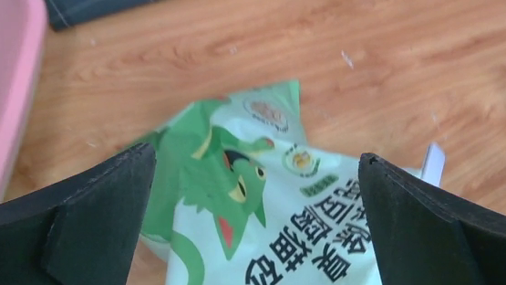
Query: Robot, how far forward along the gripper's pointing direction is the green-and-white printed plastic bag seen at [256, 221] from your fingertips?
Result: 3.3 cm or so.
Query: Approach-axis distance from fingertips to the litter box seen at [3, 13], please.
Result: About 15.7 cm, forward only.
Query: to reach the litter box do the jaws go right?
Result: no
